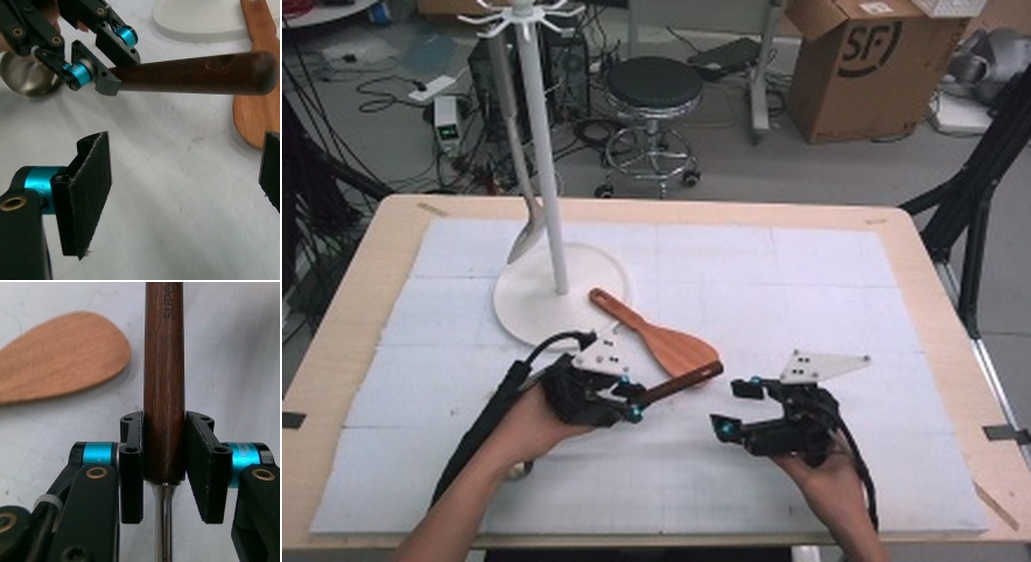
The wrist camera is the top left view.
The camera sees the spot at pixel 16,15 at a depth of 16.5 centimeters.
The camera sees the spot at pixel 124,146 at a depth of 21.3 centimeters.
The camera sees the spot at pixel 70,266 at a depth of 16.0 centimeters.
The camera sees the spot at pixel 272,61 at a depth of 9.7 centimeters.
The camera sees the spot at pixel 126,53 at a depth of 17.6 centimeters.
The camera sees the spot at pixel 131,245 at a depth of 15.6 centimeters.
